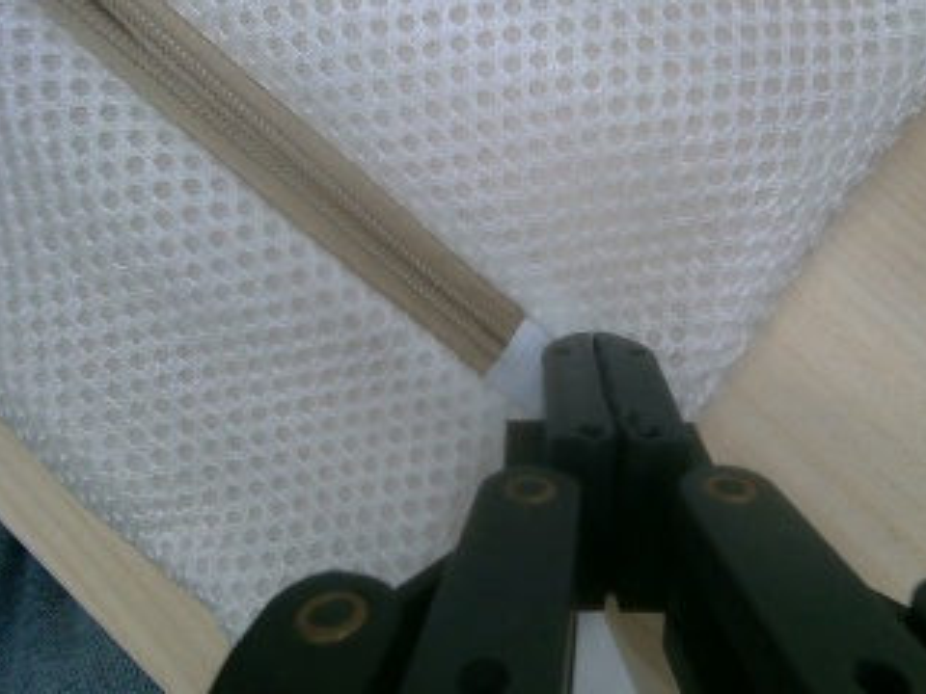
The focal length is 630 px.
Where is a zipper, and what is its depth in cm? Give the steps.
Position in the image: (299, 186)
Edge pixels: (267, 196), (319, 134)
Apparent size = sqrt((319 - 267)**2 + (196 - 134)**2) = 81 px
Real size ~ 1.4 cm
Depth = focal length * real size / apparent size = 630 * 1.4 / 81 = 10.9 cm
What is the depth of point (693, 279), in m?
0.100
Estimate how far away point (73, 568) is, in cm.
12.2
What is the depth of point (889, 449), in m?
0.110
